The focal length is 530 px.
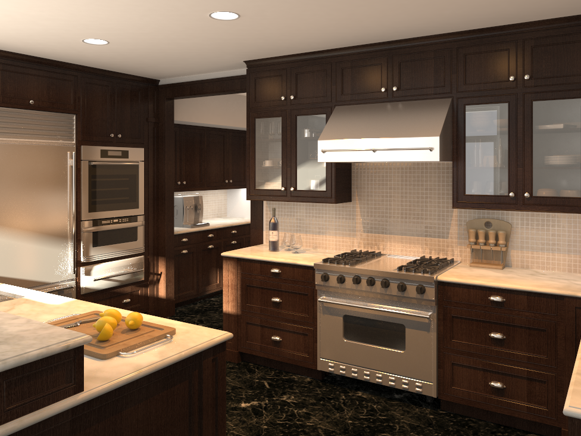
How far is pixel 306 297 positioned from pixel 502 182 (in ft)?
5.45

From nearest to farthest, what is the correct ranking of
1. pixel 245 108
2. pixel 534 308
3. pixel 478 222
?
1. pixel 534 308
2. pixel 478 222
3. pixel 245 108

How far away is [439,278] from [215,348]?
1.80 m

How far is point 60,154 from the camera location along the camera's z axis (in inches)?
185

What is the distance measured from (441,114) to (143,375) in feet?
8.64

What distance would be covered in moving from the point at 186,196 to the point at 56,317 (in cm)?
400

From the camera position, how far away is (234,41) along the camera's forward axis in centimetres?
391

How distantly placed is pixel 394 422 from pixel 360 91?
93.1 inches

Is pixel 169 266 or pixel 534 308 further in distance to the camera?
pixel 169 266

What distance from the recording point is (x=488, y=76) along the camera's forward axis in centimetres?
356

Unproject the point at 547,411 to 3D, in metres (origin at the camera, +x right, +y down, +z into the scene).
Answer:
(1.54, 1.15, 3.28)

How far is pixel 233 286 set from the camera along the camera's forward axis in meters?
4.49

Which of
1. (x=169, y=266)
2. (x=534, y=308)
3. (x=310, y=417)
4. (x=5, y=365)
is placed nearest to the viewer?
(x=5, y=365)

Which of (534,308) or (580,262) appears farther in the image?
(580,262)

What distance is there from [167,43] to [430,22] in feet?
6.42

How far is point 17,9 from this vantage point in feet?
10.1

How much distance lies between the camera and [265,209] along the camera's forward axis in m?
5.00

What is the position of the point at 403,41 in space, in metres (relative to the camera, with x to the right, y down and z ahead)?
(0.85, -1.31, 3.83)

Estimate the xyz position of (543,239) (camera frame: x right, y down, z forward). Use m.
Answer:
(1.78, 0.15, 3.74)

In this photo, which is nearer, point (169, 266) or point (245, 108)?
point (169, 266)

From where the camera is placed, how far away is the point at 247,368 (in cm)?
440

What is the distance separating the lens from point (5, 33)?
3650mm

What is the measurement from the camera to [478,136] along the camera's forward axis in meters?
3.63
